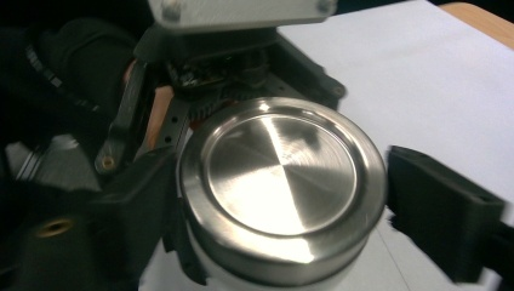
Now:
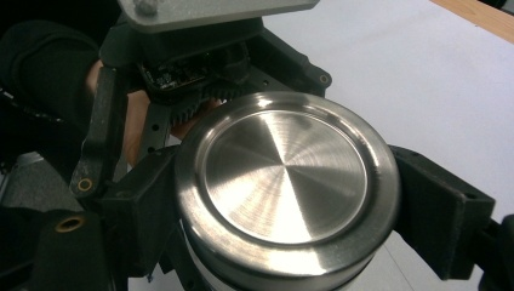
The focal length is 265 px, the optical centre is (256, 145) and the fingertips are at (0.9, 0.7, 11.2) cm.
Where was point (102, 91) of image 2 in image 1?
[132, 83]
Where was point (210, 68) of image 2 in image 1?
[229, 71]
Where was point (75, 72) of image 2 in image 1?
[115, 66]
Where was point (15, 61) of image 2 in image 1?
[66, 52]
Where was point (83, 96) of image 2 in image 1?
[119, 89]
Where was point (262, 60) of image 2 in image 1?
[281, 67]
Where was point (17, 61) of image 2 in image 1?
[68, 52]
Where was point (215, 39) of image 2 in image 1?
[233, 44]
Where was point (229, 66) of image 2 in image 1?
[247, 70]
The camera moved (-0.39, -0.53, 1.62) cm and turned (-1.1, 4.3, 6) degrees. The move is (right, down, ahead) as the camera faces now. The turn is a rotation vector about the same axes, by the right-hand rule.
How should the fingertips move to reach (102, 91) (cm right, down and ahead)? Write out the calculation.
Same point in image 1: (132, 83)
Lens distortion: small
Corrected for the turn = (132, 83) rotated by (1.1, -4.3, -6) degrees = (100, 90)
Shift in x = 100 - 102 = -2 px, too small to triangulate
Depth ~ 12.6 cm
Right of the camera = (x - centre x) * depth / focal length = (102 - 256) * 12.6 / 265 = -7.3 cm
Down from the camera = (y - centre y) * depth / focal length = (91 - 145) * 12.6 / 265 = -2.6 cm
From the fingertips = (right, down, depth) - fingertips = (-7.3, -2.6, 12.6) - (0.9, 0.7, 11.2) = (-8.2, -3.3, 1.4) cm
Is that point where the fingertips would close? no
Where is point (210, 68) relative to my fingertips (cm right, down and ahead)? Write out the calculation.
Same point in image 1: (229, 71)
Lens distortion: small
Corrected for the turn = (229, 71) rotated by (1.1, -4.3, -6) degrees = (201, 69)
Shift in x = 201 - 210 = -9 px, too small to triangulate
Depth ~ 13.5 cm
Right of the camera = (x - centre x) * depth / focal length = (210 - 256) * 13.5 / 265 = -2.3 cm
Down from the camera = (y - centre y) * depth / focal length = (68 - 145) * 13.5 / 265 = -3.9 cm
From the fingertips = (right, down, depth) - fingertips = (-2.3, -3.9, 13.5) - (0.9, 0.7, 11.2) = (-3.2, -4.6, 2.3) cm
Is that point where the fingertips would close? no
